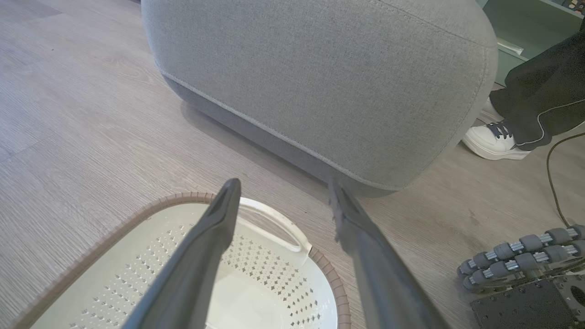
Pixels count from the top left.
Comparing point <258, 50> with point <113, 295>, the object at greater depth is point <258, 50>.
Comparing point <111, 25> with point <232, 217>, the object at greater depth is point <111, 25>.
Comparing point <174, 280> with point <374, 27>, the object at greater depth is point <374, 27>.
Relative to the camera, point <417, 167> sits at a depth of 0.319m.
